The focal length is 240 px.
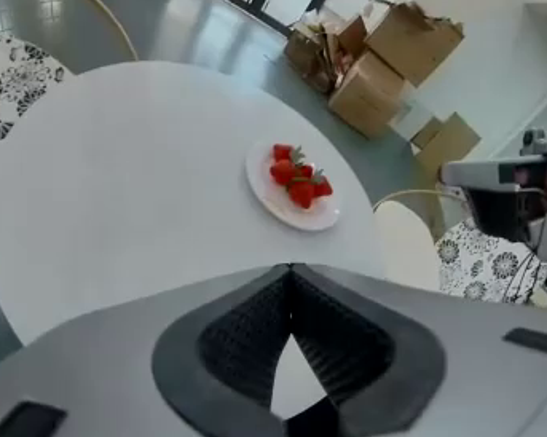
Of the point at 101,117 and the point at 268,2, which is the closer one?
the point at 101,117

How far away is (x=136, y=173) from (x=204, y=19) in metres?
2.787

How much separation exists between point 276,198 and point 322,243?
3.13 inches

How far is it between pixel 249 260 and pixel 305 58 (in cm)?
256.1

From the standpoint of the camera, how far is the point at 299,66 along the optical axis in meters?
2.252

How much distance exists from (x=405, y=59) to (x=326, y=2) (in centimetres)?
136.4

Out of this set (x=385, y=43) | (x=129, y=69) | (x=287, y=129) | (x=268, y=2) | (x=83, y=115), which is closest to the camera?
(x=83, y=115)

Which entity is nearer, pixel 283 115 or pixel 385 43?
pixel 283 115

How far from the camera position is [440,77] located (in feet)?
7.103

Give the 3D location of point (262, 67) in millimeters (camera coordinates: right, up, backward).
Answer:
(-123, 1452, -2034)

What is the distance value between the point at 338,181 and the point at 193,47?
2.120 metres

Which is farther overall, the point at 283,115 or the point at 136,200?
the point at 283,115

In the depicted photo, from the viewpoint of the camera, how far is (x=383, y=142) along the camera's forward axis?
2.389 meters

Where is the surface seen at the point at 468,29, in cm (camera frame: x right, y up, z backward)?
(223.0, 195.2, -166.1)

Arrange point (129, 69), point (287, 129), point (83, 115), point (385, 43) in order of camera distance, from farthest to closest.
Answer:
point (385, 43)
point (287, 129)
point (129, 69)
point (83, 115)

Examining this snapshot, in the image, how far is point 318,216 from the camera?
1.046 feet

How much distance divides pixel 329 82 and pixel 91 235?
2.431m

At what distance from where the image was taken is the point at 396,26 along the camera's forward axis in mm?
1617

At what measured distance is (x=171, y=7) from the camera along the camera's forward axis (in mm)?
1814

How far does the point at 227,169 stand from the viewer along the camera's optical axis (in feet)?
0.954

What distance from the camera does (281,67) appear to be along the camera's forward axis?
2.180 meters

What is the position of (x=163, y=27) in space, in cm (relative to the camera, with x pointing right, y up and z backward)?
(-106.1, 167.2, -164.6)

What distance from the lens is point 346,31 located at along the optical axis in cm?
190.2
